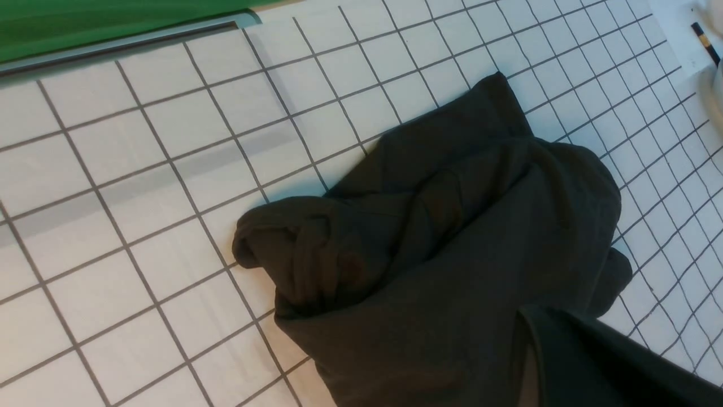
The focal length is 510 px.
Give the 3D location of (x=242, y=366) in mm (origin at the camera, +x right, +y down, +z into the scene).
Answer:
(-76, 97, 319)

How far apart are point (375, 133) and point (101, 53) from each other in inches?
7.79

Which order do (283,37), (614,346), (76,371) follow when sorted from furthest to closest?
(283,37) → (76,371) → (614,346)

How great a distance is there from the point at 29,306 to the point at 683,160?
2.167 ft

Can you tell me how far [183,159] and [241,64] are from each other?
0.280ft

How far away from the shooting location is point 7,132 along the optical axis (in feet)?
0.948

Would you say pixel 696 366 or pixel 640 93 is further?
pixel 640 93

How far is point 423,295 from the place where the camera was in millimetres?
305

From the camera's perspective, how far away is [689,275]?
558 mm

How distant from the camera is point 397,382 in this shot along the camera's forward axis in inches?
11.78

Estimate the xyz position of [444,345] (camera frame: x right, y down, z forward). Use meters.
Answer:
(0.048, 0.081, 0.306)

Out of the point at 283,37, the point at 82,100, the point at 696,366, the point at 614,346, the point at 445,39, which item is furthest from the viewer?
the point at 696,366

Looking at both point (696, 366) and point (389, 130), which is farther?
point (696, 366)

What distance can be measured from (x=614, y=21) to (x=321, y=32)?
15.65 inches

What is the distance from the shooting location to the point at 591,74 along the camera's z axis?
0.563 meters

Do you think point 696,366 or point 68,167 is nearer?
point 68,167

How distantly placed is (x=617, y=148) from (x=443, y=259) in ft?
1.106

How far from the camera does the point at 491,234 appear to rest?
1.147ft

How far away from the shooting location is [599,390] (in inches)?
3.35

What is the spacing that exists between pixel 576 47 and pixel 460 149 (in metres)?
0.234

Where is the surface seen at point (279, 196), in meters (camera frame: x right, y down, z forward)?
(-0.059, -0.009, 0.357)

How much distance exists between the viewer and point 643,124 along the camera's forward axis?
58.5cm

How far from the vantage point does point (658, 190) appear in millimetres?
569
